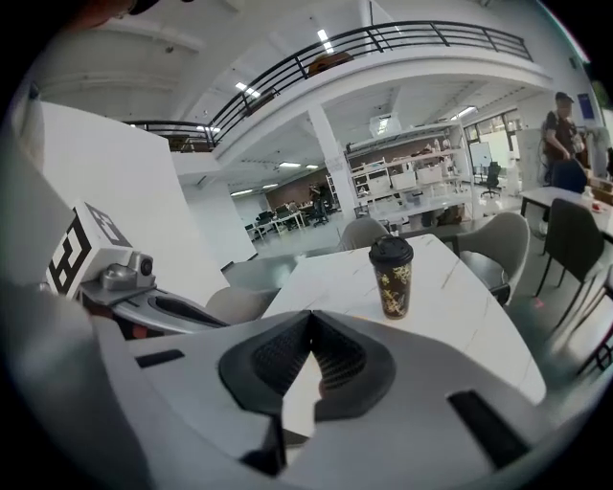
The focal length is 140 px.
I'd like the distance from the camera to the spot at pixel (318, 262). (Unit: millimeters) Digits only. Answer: 703
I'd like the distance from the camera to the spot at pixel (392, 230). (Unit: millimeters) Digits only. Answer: 2313
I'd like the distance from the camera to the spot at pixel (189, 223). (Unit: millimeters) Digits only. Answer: 926
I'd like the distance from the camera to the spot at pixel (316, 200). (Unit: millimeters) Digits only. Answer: 4871
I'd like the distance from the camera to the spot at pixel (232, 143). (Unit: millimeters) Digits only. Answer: 2286
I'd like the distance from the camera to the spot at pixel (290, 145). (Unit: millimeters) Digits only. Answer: 3120
